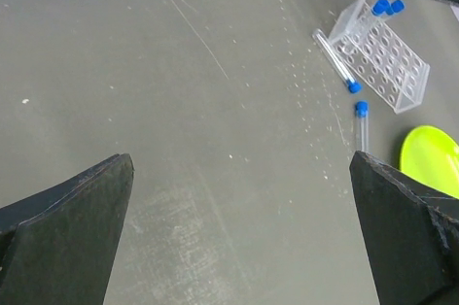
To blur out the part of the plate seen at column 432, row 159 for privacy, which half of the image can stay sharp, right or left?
left
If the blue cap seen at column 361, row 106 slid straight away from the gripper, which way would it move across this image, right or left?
right
